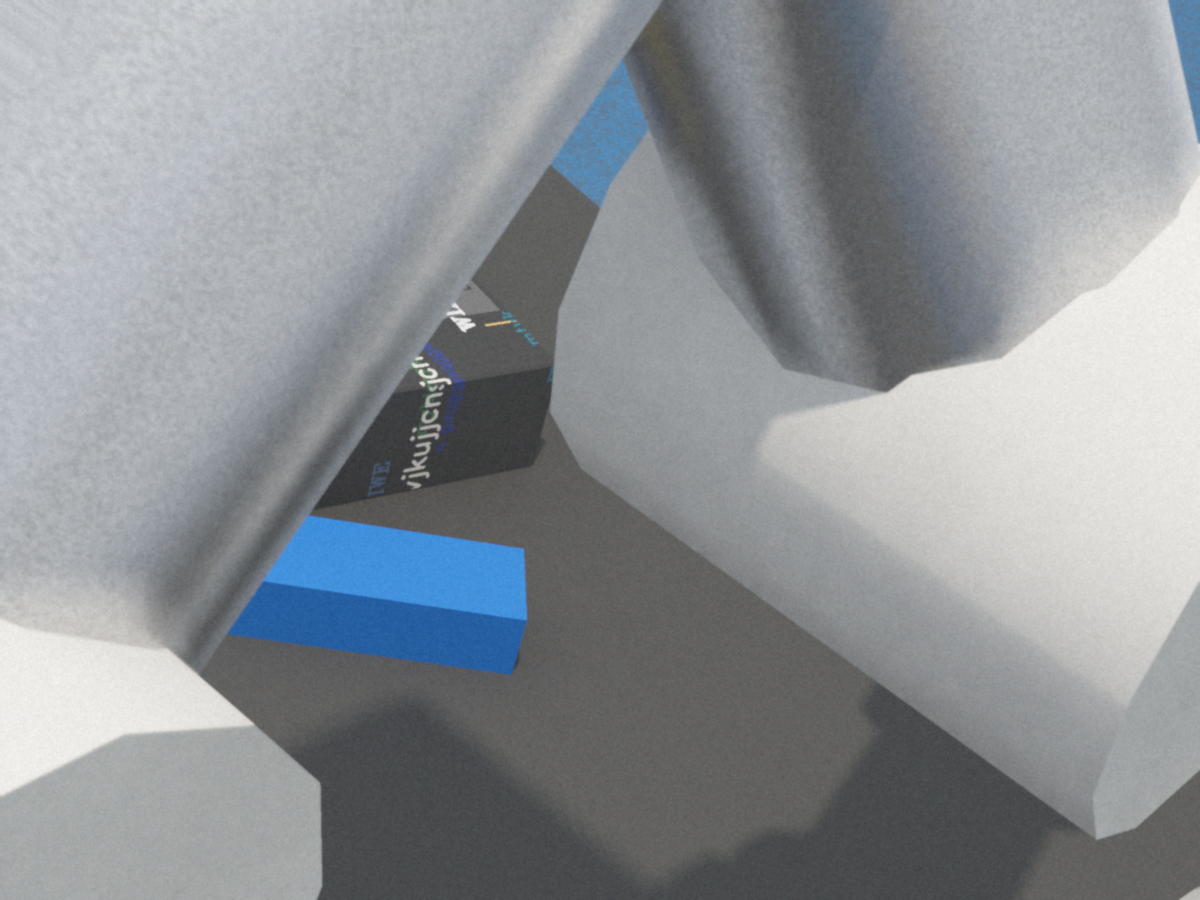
[INFO] the block at pixel (393, 596) depth value (centimetres): 56
[INFO] the point at (1069, 682) vs the point at (438, 806) closest: point at (1069, 682)
[INFO] est. distance the block at pixel (393, 596) to the point at (1069, 682) (centimetres): 32
